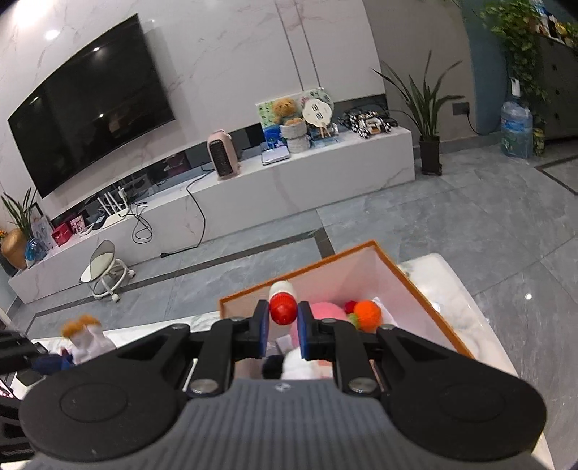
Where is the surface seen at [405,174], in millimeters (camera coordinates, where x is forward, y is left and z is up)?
(1378, -681, 387)

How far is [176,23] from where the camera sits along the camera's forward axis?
1.00 metres

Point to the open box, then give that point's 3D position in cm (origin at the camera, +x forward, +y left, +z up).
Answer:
(408, 286), at (27.0, -13.5, -4.6)

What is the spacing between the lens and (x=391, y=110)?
4.586 feet

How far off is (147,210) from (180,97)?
2.147 ft

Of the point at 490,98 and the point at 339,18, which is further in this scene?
the point at 490,98

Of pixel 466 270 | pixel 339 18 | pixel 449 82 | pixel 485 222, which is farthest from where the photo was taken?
pixel 449 82

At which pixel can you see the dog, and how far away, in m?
[85,340], 0.143 m

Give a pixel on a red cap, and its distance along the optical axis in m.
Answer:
[283, 306], 0.123 m

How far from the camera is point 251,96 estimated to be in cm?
130.9

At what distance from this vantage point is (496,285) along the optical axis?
2.393 feet

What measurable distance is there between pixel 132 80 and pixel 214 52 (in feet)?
1.50

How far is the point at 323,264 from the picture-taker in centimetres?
32.3

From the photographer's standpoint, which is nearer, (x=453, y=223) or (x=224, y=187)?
(x=453, y=223)

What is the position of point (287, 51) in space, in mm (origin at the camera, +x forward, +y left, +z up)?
(1178, -19, 1021)

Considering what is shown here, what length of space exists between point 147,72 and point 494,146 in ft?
7.69

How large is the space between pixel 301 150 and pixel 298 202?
0.28 m

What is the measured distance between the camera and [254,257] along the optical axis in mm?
1248

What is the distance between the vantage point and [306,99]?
1299 millimetres

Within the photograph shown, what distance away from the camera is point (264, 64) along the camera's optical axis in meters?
1.21
